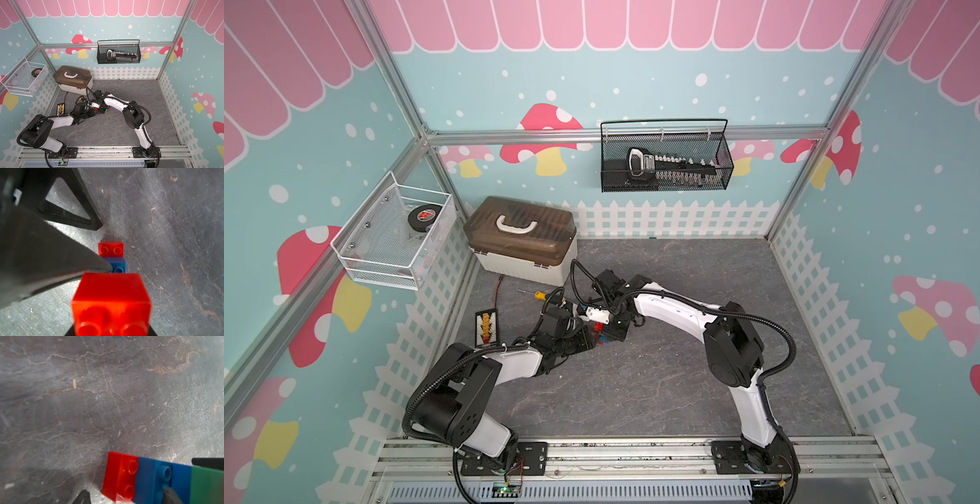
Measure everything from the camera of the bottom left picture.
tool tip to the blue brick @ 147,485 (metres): 0.02
